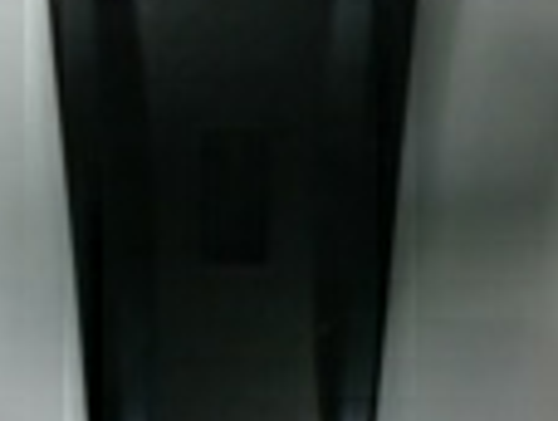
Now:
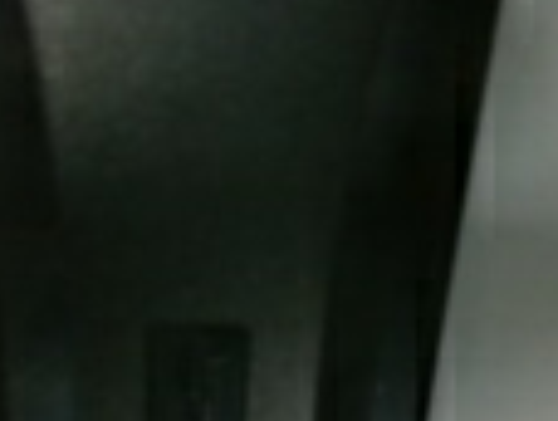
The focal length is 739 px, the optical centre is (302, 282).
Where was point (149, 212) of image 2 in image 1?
[198, 45]
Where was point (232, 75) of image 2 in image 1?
out of view
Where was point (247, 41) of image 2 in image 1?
out of view
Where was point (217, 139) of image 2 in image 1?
out of view
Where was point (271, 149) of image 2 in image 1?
out of view
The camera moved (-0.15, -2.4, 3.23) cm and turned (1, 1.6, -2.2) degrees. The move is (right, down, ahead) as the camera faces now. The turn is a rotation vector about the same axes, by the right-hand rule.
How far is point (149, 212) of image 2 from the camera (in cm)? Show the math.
Match in image 1: (198, 45)
Lens distortion: small
Without the rotation = (198, 45) rotated by (-1, -1.6, 2.2) degrees = (186, 54)
Parallax in y = 54 - 212 = -158 px
Pixels from centre = 54 - 282 = -228 px
Depth = (focal length * move down - pixels from centre * move ahead) / parallax = (739 * (-2.4) - (-228) * 3.23) / (-158) = (-1773.6 - (-736.44)) / (-158) = -1037.16 / (-158) = 6.6 cm
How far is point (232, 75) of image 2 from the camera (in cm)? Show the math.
Match in image 1: out of view, so can't triangulate
Depth: about 6.2 cm
